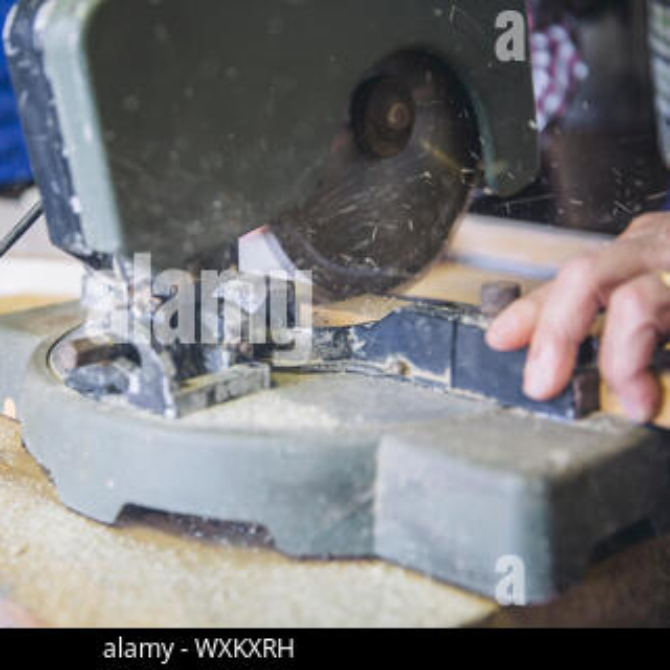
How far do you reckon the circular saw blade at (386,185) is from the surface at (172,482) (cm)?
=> approx. 27.8 centimetres
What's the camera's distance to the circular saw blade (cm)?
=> approx. 102.4 centimetres
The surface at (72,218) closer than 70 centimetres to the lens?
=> no
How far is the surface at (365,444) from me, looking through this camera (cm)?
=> approx. 86.2 centimetres
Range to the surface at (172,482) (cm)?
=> approx. 88.2 centimetres
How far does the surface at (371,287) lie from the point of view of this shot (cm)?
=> approx. 107.1 centimetres
